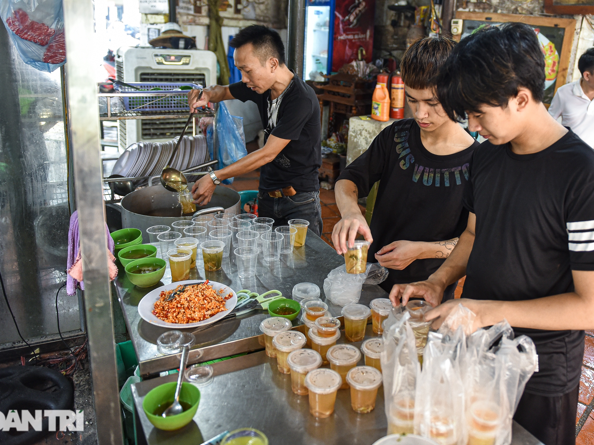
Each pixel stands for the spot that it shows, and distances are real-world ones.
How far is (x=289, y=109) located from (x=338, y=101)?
432 centimetres

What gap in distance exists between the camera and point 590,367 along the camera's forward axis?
331cm

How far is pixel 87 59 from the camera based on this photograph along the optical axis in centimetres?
114

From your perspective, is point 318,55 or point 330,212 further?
point 318,55

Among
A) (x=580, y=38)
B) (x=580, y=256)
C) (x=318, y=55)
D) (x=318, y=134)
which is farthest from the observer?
(x=318, y=55)

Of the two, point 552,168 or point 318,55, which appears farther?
point 318,55

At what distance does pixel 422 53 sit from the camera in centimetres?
188

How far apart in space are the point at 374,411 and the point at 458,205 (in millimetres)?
1067

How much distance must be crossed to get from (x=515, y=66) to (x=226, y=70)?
7554mm

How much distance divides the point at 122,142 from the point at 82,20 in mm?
4796

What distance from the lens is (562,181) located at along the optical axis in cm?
131

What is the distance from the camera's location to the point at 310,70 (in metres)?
9.25

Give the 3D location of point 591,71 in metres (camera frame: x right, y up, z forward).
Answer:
(2.88, 1.48, 4.62)

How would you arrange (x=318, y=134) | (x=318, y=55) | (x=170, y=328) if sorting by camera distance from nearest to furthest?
1. (x=170, y=328)
2. (x=318, y=134)
3. (x=318, y=55)

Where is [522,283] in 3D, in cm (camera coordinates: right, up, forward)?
(69, -19, 146)

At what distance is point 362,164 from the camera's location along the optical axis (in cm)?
231

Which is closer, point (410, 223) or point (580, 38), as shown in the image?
point (410, 223)

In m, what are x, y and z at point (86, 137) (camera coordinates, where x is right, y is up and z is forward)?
(-0.52, 0.21, 1.18)

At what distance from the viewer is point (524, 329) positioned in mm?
1516

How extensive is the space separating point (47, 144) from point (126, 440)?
1.92 m

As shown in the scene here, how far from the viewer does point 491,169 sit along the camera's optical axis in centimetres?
154

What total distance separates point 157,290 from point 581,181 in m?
1.56

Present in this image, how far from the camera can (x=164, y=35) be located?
5.74 metres
